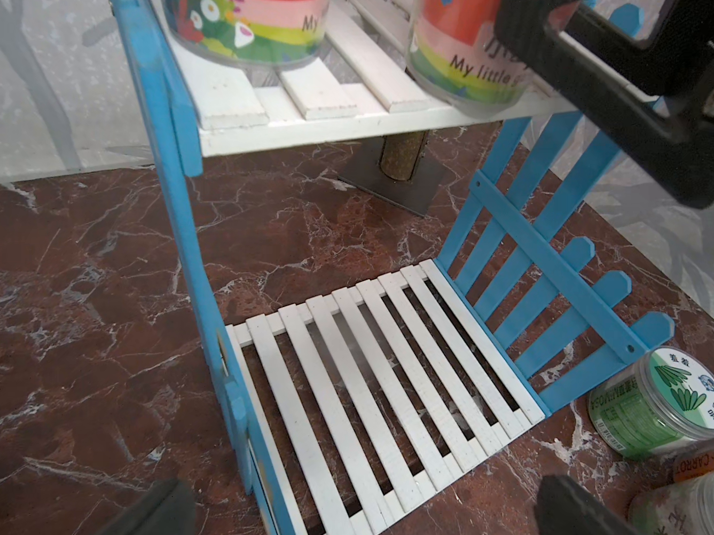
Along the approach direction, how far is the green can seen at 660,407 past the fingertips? 7 inches.
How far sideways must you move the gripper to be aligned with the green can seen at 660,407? 11 inches to the right.
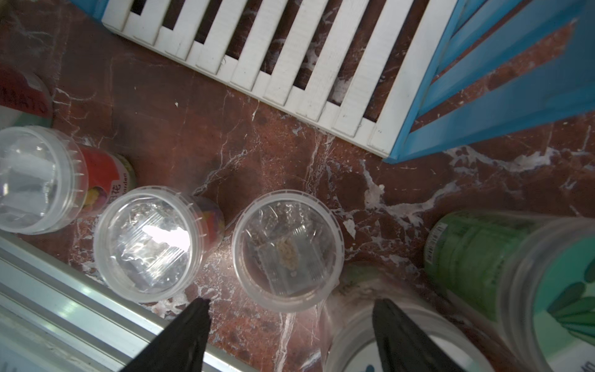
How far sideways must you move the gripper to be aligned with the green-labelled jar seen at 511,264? 5 inches to the right.
